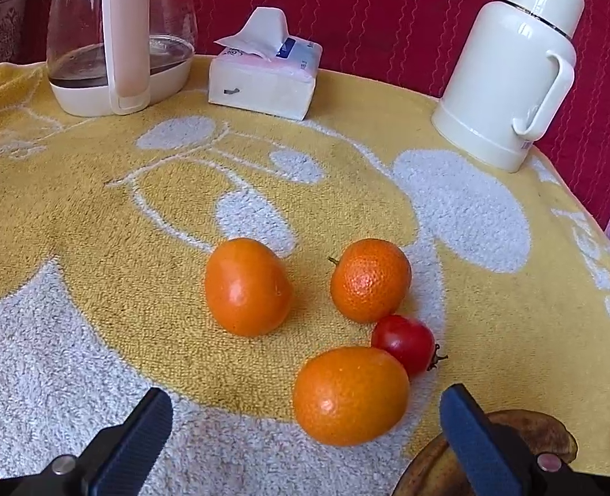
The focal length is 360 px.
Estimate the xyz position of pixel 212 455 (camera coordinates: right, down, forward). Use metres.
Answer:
(-0.034, 0.075, 0.110)

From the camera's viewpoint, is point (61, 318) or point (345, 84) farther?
point (345, 84)

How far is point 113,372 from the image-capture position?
12.3 cm

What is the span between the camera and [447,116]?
1.181ft

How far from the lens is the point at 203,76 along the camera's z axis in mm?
333

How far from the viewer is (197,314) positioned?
0.151 m

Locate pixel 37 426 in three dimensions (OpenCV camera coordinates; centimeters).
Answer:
(-10.6, 6.6, 9.7)

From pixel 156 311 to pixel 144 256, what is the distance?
1.32 inches

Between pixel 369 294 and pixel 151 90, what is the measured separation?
253 mm

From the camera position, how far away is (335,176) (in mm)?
238

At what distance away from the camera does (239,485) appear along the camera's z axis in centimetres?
10.5

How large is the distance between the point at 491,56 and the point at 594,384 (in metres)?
0.311

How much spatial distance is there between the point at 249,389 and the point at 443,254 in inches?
5.87

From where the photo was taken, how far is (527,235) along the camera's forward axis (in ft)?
0.861

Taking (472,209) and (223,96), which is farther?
(223,96)

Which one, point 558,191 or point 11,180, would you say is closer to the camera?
point 11,180

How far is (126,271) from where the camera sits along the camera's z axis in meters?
0.158

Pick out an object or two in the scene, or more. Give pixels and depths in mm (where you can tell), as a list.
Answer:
- tissue pack [264, 74]: 275 mm
- small red tomato [402, 342]: 138 mm
- glass kettle [118, 19]
- white thermos [511, 71]: 279 mm
